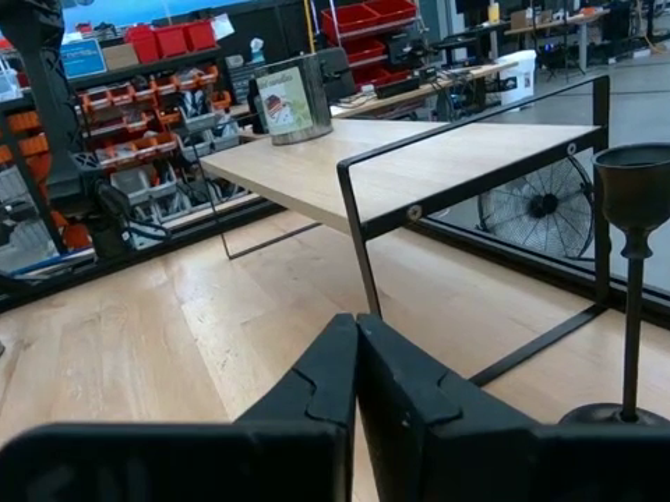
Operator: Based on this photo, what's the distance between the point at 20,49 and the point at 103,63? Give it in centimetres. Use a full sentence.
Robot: In the real scene, the point at 20,49 and the point at 103,63 are separated by 174.8 cm, point to point.
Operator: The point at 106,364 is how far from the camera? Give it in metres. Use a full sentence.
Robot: From the lens, the point at 106,364 is about 0.446 m away.
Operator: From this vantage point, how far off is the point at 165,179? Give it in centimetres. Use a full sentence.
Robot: Along the camera's viewing axis, the point at 165,179 is 233.9 cm out.
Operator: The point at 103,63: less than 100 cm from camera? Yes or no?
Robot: no
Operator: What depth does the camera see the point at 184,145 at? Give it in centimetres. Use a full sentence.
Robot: The point at 184,145 sits 228.6 cm from the camera.
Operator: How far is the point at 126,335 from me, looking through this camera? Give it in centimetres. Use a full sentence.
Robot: Along the camera's viewing axis, the point at 126,335 is 49.6 cm out.
